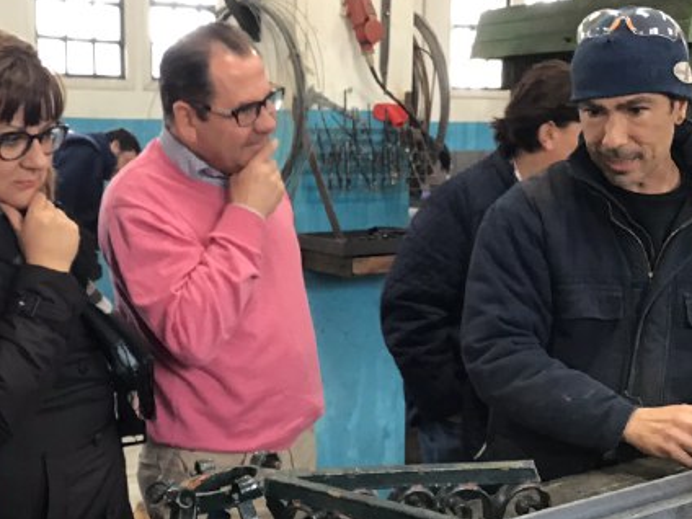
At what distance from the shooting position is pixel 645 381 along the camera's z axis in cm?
142

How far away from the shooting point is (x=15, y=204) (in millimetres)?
1299

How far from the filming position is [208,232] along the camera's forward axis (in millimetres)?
1588

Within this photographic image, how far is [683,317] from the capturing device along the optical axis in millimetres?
1426

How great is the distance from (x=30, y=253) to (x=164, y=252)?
0.84 ft

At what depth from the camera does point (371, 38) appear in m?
3.33

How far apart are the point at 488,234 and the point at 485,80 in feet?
25.3

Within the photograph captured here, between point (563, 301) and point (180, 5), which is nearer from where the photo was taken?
point (563, 301)

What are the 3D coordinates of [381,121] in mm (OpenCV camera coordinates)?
(106, -420, 3380)

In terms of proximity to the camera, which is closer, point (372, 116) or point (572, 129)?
point (572, 129)

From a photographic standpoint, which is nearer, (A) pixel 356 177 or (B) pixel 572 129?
(B) pixel 572 129

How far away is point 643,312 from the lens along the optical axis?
1.41 metres

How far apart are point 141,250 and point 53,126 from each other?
251mm

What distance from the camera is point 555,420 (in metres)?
1.30

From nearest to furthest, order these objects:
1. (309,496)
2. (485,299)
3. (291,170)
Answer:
(309,496), (485,299), (291,170)

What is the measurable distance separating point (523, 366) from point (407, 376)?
0.70 metres

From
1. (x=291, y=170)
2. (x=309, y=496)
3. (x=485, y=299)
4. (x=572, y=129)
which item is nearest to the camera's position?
(x=309, y=496)

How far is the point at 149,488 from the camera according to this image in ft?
4.69

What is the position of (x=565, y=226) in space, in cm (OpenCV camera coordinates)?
(28, -4, 142)

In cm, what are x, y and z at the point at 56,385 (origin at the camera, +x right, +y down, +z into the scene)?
(-35, 15, 131)

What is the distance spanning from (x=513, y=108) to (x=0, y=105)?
1.03 meters

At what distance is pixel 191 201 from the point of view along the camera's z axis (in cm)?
159

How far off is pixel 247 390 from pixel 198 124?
40 cm
